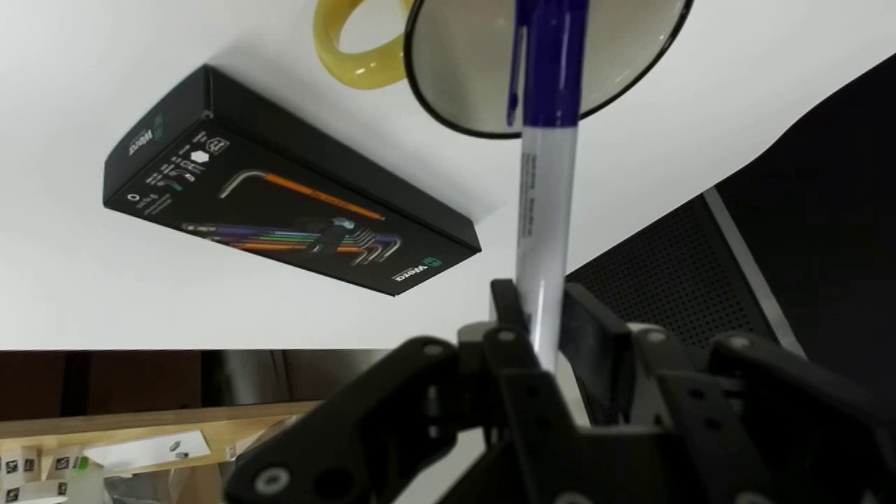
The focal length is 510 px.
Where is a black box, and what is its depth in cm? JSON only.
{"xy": [225, 170], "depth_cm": 27.0}
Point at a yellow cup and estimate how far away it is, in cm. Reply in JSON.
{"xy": [372, 68], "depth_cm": 18.2}
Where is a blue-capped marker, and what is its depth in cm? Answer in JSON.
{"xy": [558, 22], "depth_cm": 13.0}
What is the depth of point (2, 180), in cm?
28.5
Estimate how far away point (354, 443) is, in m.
0.09
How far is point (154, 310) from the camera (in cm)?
45.6
